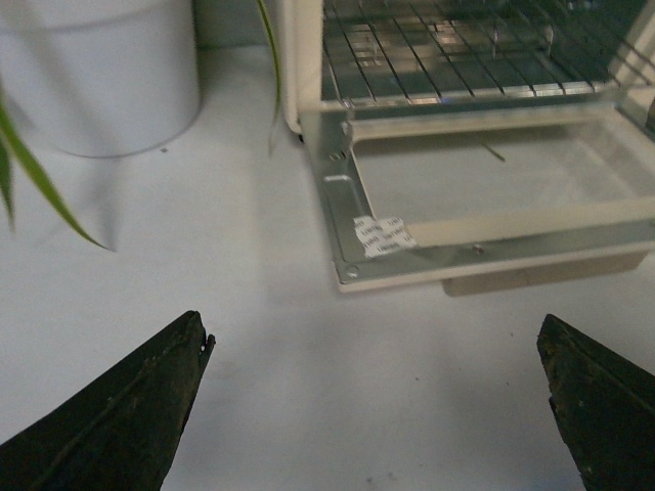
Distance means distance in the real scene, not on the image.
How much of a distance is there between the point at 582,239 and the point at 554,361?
0.176 m

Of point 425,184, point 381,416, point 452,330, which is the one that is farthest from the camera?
point 425,184

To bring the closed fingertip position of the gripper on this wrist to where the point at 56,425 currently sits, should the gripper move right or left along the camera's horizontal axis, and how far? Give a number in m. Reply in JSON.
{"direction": "left", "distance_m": 0.052}

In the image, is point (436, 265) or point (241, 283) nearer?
point (436, 265)

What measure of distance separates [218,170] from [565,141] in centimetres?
30.6

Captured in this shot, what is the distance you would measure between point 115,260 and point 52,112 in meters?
0.128

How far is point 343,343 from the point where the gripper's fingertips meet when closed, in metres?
0.143

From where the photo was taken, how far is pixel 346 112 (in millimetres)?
312

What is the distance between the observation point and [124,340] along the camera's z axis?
235mm

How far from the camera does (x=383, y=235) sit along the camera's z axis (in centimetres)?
23.9

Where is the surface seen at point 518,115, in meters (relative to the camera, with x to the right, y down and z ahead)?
(0.150, -0.107, 0.318)

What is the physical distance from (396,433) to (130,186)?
0.262m

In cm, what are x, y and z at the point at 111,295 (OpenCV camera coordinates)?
(-13.5, 2.7, 25.4)

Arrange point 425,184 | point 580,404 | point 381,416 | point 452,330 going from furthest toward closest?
point 425,184
point 452,330
point 381,416
point 580,404

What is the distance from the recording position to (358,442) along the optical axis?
206mm

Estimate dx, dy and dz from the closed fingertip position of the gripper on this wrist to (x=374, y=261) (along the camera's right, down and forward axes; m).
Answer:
(0.017, -0.016, 0.124)

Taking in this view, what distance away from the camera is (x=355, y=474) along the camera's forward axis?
0.644 feet

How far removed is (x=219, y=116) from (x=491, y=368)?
0.315 meters

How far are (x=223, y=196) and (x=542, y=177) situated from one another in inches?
10.24

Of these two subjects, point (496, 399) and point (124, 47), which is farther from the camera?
point (124, 47)

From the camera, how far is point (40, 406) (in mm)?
210

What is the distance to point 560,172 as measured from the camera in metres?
0.340

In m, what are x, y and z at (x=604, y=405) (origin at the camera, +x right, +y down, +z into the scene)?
(0.053, 0.030, 0.078)

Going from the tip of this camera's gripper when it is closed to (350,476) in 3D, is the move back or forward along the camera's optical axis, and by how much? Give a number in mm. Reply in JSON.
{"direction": "forward", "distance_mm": 94}

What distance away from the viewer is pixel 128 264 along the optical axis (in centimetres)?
26.9

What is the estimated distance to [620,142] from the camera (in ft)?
1.202
